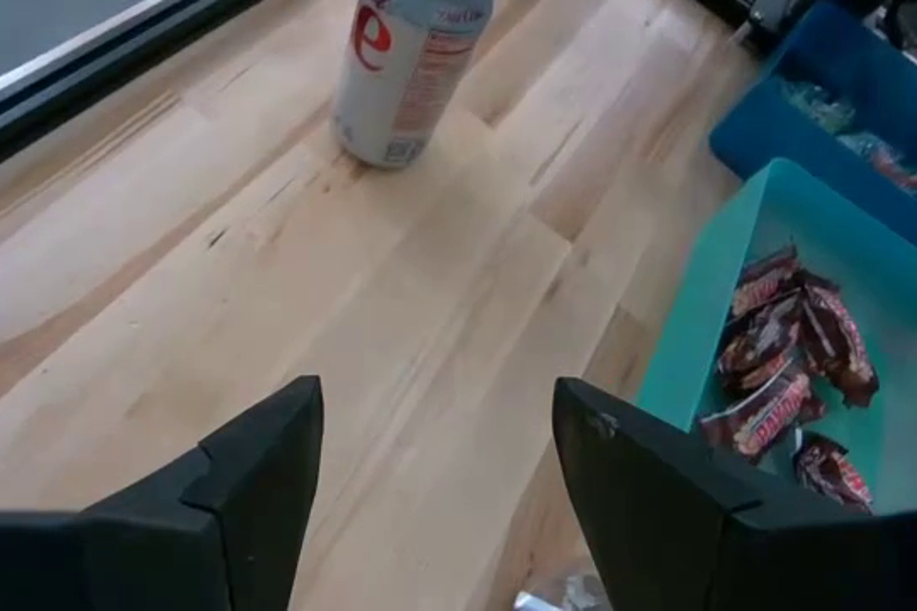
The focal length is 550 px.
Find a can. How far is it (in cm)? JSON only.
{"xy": [415, 36], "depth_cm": 25.9}
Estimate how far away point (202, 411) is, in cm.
25.9
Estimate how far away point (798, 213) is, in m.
0.373
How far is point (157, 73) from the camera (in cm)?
33.1
